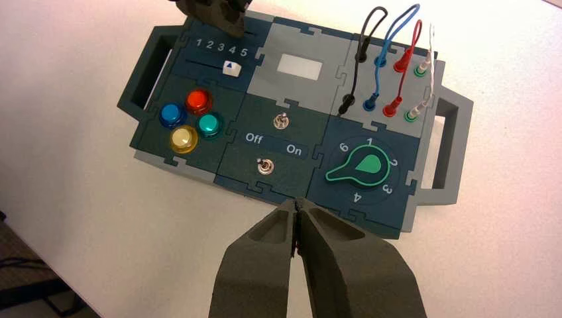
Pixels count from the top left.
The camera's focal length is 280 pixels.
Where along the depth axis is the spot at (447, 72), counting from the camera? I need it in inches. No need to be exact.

16 inches

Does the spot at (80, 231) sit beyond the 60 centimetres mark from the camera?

no

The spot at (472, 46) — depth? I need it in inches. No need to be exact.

16 inches

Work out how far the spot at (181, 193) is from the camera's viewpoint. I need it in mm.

393 millimetres

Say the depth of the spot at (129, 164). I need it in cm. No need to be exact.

41 centimetres

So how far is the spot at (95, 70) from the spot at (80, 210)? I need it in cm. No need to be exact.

22 centimetres

